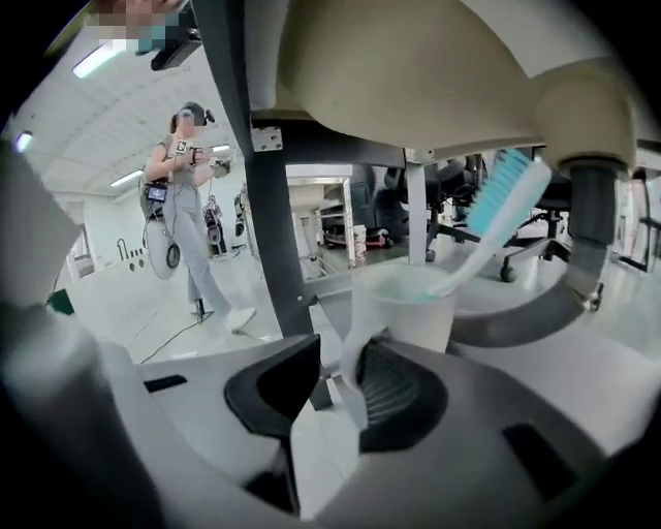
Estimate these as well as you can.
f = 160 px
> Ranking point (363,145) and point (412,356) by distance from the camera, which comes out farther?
Point (363,145).
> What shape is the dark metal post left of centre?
Long, straight and flat-sided
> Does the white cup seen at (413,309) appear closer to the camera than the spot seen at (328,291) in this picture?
Yes.
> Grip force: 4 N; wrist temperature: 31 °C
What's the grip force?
The grip force is 4 N.
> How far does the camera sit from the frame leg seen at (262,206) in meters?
0.228 meters.
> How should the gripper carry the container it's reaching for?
Grip it gently and keep it upright so that what's inside doesn't tip out.
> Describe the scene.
A gripper's dark-tipped jaws are at a white cup with a blue-bristled brush standing in it, next to a dark metal frame. Behind it is a bright white room with ceiling lights, where a person wearing headgear and carrying equipment stands on the left. Wheeled chair bases and other furniture can be seen on the right.
